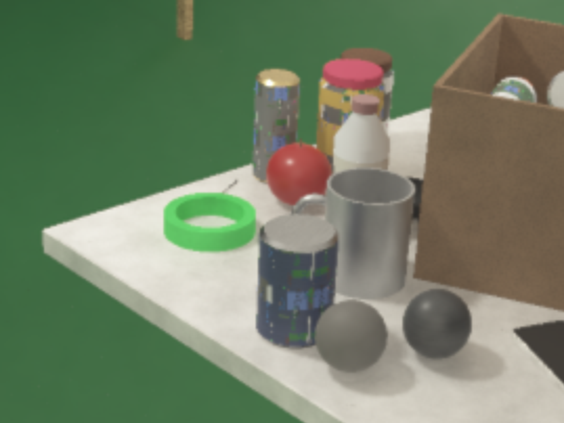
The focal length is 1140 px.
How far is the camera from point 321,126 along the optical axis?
1411 mm

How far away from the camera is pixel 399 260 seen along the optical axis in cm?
117.2

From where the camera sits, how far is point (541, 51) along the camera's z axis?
1363 mm

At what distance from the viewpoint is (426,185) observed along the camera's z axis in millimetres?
1169

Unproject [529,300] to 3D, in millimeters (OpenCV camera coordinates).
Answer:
(259, 94, 1176)

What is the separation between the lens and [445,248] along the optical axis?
1190 millimetres

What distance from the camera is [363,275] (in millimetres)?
1164

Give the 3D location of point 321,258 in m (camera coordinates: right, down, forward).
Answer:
(0.037, 0.043, 1.049)

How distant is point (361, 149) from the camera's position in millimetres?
1249

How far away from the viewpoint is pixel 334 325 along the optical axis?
102.4 centimetres
